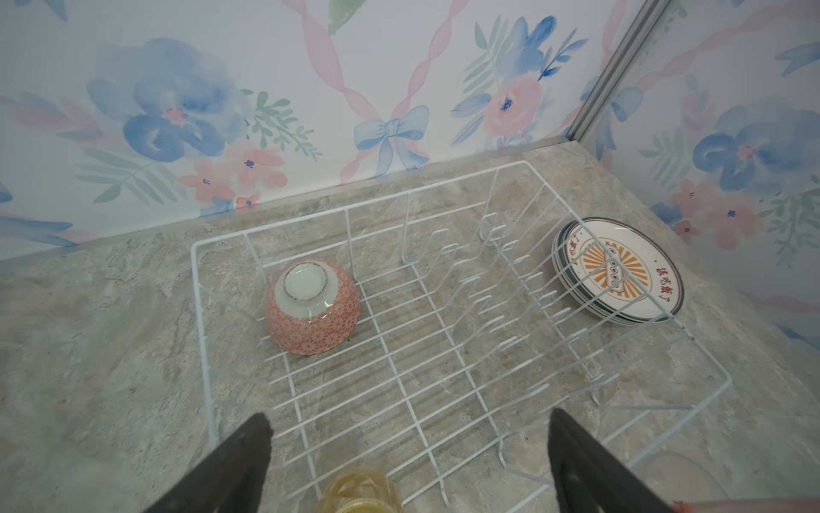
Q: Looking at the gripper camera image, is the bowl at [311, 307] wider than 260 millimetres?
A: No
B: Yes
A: A
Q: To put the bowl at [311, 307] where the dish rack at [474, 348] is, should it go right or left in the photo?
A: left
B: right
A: B
